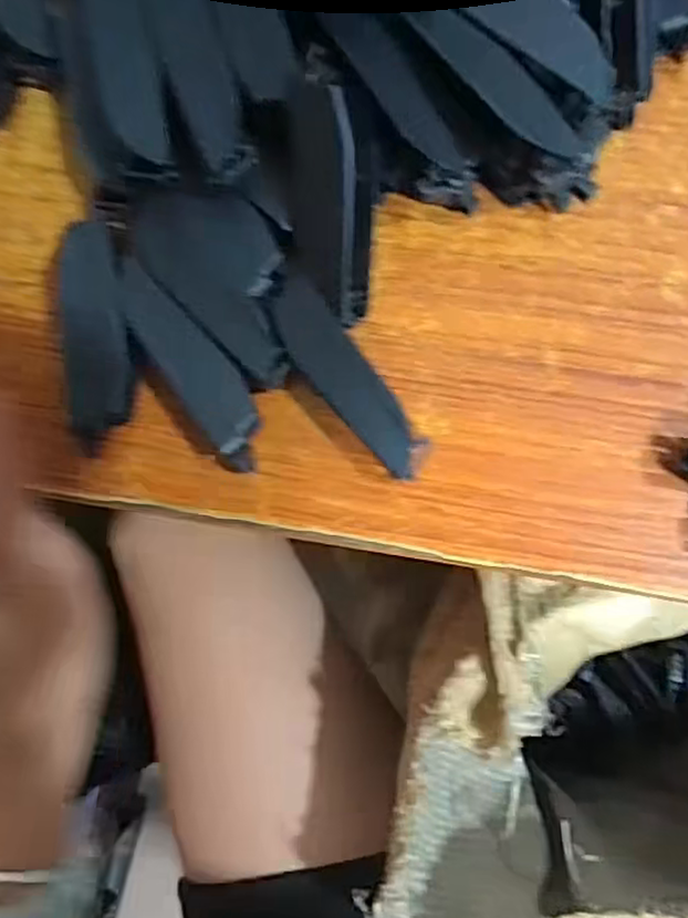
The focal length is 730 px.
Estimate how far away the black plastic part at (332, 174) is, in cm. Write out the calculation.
Opposite edges: (329, 64), (339, 318)
Actual size ≈ 7.3 cm
Apparent size = √((339 - 329)² + (318 - 64)²) = 254 px
Distance = focal length · actual size / apparent size = 730 · 7.3 / 254 = 21.0 cm
